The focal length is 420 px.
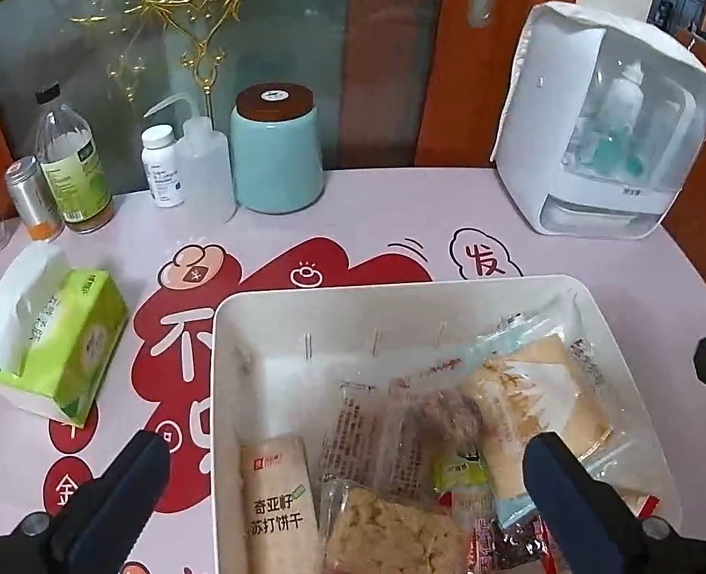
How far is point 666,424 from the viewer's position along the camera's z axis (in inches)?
13.57

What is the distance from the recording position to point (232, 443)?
27.0 centimetres

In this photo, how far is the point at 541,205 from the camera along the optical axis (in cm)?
47.8

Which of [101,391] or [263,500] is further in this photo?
[101,391]

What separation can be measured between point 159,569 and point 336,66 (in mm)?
582

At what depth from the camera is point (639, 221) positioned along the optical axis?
0.51 m

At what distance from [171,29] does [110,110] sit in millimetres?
143

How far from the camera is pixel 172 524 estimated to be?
0.859 ft

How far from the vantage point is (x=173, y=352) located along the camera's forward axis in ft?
1.20

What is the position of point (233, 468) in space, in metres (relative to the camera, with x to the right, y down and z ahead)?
(-0.081, 0.122, 0.259)

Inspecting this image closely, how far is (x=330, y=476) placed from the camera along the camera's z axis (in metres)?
0.26

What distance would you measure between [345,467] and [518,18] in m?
0.57

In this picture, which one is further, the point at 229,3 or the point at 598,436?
the point at 229,3

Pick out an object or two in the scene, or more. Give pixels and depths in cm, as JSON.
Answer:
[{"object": "table", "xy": [654, 277], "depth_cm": 49.6}, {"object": "white bin", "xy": [510, 291], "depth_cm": 34.4}]

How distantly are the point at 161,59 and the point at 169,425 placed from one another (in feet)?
1.41

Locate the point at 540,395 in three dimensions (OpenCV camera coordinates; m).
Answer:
(0.136, 0.076, 0.276)

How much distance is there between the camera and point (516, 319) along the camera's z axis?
14.77 inches

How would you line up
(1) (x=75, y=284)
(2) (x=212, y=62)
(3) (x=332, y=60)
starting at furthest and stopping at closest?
(3) (x=332, y=60) > (2) (x=212, y=62) > (1) (x=75, y=284)
